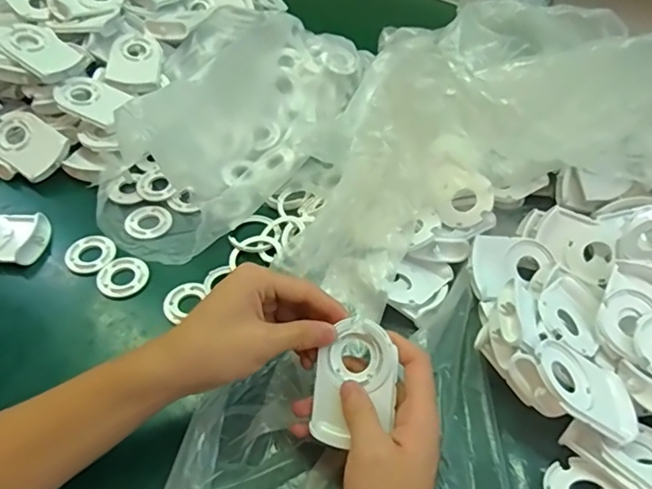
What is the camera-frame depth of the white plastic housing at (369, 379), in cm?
36.1
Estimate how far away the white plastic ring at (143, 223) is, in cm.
53.0
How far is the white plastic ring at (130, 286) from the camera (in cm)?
48.0
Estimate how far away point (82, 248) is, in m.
0.49
